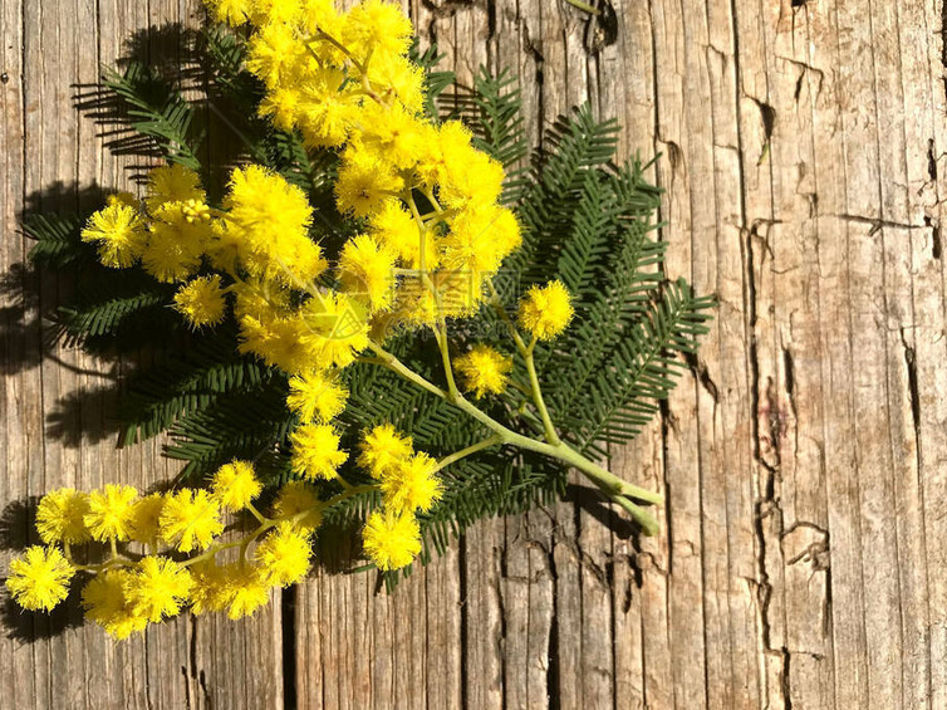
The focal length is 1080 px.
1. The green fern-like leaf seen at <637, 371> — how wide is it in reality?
1.1 centimetres
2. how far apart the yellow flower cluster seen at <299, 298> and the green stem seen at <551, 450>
4.6 centimetres
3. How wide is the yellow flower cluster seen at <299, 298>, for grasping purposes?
6.6 centimetres
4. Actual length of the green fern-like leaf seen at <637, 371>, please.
3.0 centimetres
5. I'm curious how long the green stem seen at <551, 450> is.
5.3 centimetres
